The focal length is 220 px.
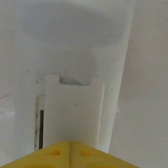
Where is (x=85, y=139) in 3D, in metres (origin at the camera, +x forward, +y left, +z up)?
(0.093, 0.000, -0.024)

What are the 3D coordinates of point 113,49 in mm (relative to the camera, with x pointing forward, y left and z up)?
(86, -12, 14)

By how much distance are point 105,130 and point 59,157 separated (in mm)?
29

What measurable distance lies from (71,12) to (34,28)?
1.6 centimetres

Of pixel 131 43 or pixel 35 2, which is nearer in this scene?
pixel 35 2

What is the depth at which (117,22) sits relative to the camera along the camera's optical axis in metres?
0.082

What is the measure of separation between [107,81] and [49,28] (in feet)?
0.105

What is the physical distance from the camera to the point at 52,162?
0.072 m

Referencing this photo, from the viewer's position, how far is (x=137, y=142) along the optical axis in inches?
4.94

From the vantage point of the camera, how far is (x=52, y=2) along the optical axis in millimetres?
79

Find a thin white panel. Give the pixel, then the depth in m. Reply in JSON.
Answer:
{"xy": [74, 107], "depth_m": 0.089}

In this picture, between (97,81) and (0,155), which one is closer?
(97,81)

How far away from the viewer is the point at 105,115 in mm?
94

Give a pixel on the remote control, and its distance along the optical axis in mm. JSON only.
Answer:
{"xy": [75, 15], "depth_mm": 80}

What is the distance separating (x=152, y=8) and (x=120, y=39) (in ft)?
0.088

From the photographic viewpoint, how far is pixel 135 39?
0.103 m

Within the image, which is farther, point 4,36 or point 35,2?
point 4,36

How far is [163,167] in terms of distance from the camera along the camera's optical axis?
133mm

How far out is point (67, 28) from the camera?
8.1cm
